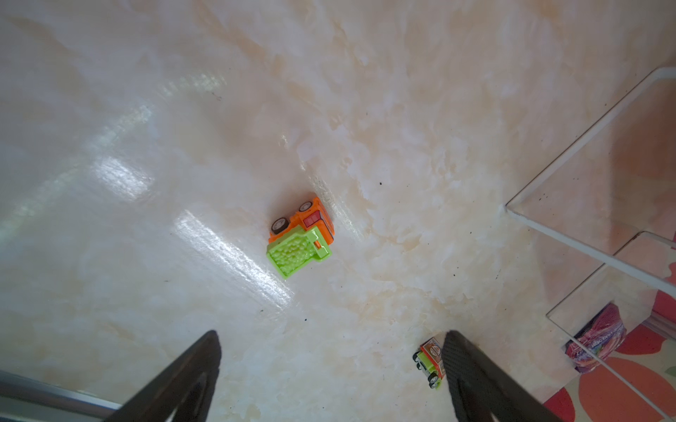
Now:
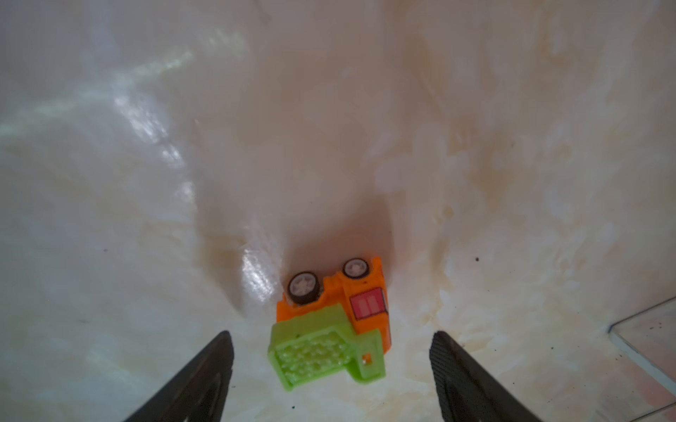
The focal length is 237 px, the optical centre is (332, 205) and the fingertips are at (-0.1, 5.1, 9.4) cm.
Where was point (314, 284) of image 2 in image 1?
[284, 222]
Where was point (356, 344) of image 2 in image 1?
[308, 237]
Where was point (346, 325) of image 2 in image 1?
[301, 230]
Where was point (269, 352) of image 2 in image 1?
[266, 255]
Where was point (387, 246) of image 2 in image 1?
[322, 190]
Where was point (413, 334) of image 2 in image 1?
[364, 245]
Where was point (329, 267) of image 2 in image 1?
[292, 212]
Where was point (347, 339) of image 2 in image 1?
[303, 236]
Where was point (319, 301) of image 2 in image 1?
[288, 227]
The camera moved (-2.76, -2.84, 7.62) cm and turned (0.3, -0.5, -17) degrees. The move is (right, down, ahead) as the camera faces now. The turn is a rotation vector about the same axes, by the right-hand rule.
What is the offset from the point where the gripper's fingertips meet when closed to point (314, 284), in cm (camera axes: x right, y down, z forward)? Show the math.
Same point in image 1: (284, 222)
Lens distortion: small
Without the rotation = (284, 222) rotated by (-0.3, 0.5, 17) degrees = (283, 209)
Disparity in y = 209 - 284 = -75 px
Pixels from centre = 209 - 205 = 4 px
Depth = (focal length * move down - pixels from centre * move ahead) / disparity = (237 * (-2.84) - 4 * 7.62) / (-75) = (-673.08 - 30.48) / (-75) = -703.56 / (-75) = 9.4 cm
Right of the camera ~ -0.7 cm
Down from the camera ~ 2.9 cm
Offset = (right, down, depth) - fingertips = (-0.7, 2.9, 9.4) - (-0.1, 5.1, 9.4) = (-0.6, -2.2, 0.0) cm
Between the fingers? no
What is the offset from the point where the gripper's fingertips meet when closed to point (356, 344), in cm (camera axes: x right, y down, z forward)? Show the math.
Same point in image 1: (308, 237)
Lens distortion: small
Without the rotation = (308, 237) rotated by (-0.3, 0.5, 17) degrees = (302, 230)
Disparity in y = 230 - 344 = -114 px
Pixels from centre = 230 - 205 = 25 px
Depth = (focal length * move down - pixels from centre * move ahead) / disparity = (237 * (-2.84) - 25 * 7.62) / (-114) = (-673.08 - 190.5) / (-114) = -863.58 / (-114) = 7.6 cm
Right of the camera ~ 0.8 cm
Down from the camera ~ 4.2 cm
Offset = (right, down, depth) - fingertips = (0.8, 4.2, 7.6) - (-0.1, 5.1, 9.4) = (0.9, -0.9, -1.8) cm
Between the fingers? maybe
